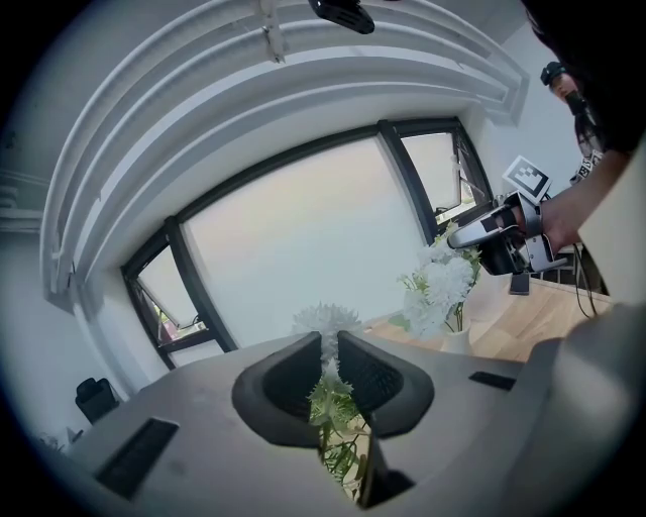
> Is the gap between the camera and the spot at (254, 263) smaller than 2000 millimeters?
yes
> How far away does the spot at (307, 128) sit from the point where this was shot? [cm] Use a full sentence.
Relative to the camera, the spot at (307, 128) sits at a depth of 66.4 centimeters.
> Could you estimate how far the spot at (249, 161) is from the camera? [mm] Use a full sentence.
The spot at (249, 161) lies at roughly 724 millimeters from the camera.
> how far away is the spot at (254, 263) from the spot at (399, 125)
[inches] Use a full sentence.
The segment joining the spot at (399, 125) and the spot at (254, 263) has a length of 53.6 inches.
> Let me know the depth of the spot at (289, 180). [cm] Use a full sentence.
The spot at (289, 180) appears at a camera distance of 87.4 centimeters.
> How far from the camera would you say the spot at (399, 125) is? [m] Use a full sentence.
In camera coordinates, the spot at (399, 125) has a depth of 0.803 meters.
